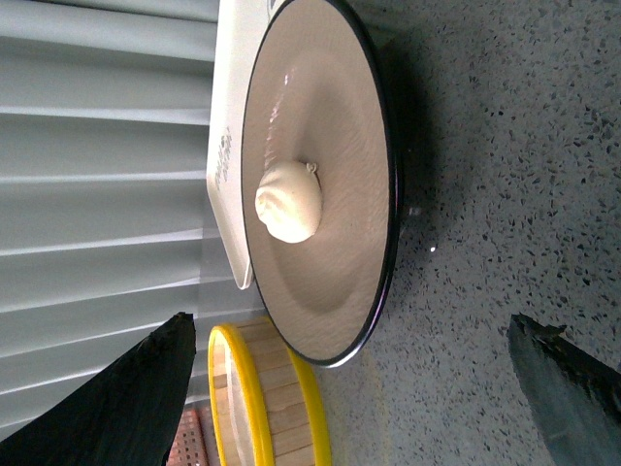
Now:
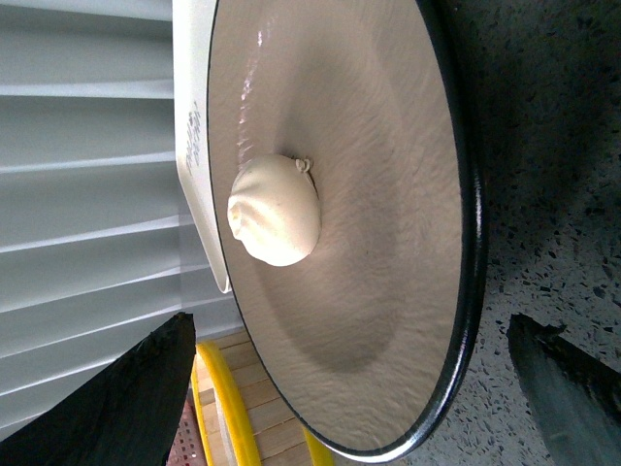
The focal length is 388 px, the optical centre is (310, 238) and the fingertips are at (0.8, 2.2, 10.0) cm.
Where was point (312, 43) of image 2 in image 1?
[321, 84]
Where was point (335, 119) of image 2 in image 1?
[333, 135]
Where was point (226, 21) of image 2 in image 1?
[263, 67]
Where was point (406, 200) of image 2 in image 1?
[374, 184]
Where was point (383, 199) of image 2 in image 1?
[362, 185]
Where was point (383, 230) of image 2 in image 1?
[361, 207]
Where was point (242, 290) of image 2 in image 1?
[261, 269]
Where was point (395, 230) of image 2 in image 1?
[368, 205]
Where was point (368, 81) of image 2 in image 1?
[354, 108]
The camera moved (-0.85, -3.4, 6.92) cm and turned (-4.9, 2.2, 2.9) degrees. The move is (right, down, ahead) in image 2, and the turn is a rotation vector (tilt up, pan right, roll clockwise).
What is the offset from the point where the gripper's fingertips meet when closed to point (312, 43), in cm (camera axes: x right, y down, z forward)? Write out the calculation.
Match in image 1: (321, 84)
Lens distortion: small
Without the rotation = (321, 84) rotated by (4.9, -2.2, -2.9) degrees = (297, 44)
Parallax in x = 297 − 312 = -15 px
Pixels from centre = 297 − 310 = -13 px
Depth = (focal length × move right − pixels from centre × move ahead) / parallax = (388 × (-0.85) − (-13) × 6.92) / (-15) = (-329.8 − (-89.96)) / (-15) = -239.84 / (-15) = 16.0 cm
Right of the camera = (x − centre x) × depth / focal length = (312 − 310) × 16.0 / 388 = 0.1 cm
Down from the camera = (y − centre y) × depth / focal length = (43 − 238) × 16.0 / 388 = -8.0 cm
From the fingertips = (right, down, depth) − fingertips = (0.1, -8.0, 16.0) − (0.8, 2.2, 10.0) = (-0.7, -10.2, 6.0) cm
Is that point where the fingertips would close? no
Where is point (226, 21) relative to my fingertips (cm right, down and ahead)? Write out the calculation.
Match in image 1: (263, 67)
Lens distortion: small, but the parallax is too slight for a reliable depth
Depth ≈ 19.8 cm
Right of the camera = (x − centre x) × depth / focal length = (226 − 310) × 19.8 / 388 = -4.3 cm
Down from the camera = (y − centre y) × depth / focal length = (21 − 238) × 19.8 / 388 = -11.1 cm
From the fingertips = (right, down, depth) − fingertips = (-4.3, -11.1, 19.8) − (0.8, 2.2, 10.0) = (-5.1, -13.3, 9.8) cm
Is that point where the fingertips would close? no
